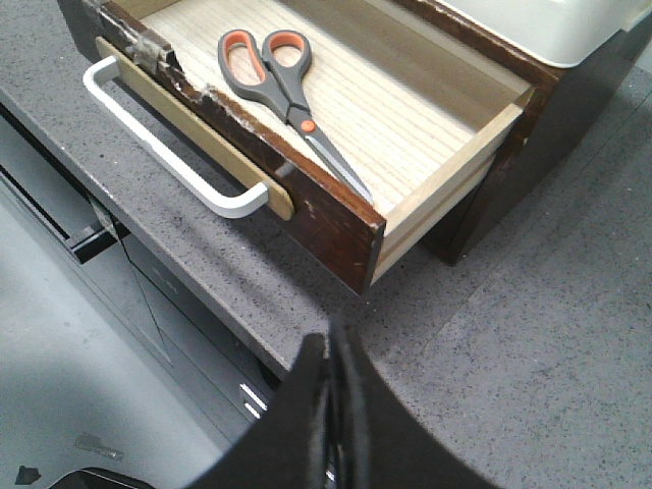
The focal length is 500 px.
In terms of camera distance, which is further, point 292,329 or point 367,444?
point 292,329

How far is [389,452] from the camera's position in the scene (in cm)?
6.8

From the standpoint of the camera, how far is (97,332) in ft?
4.241

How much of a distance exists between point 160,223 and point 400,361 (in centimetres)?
24.4

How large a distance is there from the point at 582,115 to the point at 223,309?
351mm

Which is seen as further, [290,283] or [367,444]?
[290,283]

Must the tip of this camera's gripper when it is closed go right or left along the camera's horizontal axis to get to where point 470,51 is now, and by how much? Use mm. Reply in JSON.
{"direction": "right", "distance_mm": 93}

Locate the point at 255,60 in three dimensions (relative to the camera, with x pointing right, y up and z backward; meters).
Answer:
(-0.053, 0.136, -0.398)

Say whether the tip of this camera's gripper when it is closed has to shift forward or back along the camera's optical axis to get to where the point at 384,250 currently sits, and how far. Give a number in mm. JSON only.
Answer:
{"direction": "forward", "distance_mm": 165}

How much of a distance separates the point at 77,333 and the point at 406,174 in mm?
1196

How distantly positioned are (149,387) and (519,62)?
117.2 centimetres

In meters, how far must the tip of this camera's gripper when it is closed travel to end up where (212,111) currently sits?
0.219

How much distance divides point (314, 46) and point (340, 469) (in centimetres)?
39.2

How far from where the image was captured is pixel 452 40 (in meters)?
0.333

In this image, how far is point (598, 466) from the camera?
1.218 feet

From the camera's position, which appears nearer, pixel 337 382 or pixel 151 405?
pixel 337 382

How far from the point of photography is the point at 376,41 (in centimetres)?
43.5

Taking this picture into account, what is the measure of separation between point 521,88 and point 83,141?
0.409 meters

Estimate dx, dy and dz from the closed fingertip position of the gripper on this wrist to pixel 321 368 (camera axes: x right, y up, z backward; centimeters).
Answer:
(-0.3, 0.7, 2.3)

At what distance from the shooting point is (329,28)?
44.1 cm

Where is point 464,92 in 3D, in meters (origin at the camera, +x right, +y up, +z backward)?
(0.113, 0.112, -0.402)

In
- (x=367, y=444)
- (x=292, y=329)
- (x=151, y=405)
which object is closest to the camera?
(x=367, y=444)

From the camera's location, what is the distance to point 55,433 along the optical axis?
3.796ft

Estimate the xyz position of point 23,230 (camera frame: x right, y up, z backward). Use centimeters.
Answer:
(-85.1, 0.6, -144.2)

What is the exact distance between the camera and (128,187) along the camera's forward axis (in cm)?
47.7

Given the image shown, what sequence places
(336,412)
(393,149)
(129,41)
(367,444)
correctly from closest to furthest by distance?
(367,444), (336,412), (129,41), (393,149)

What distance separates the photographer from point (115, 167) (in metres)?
0.489
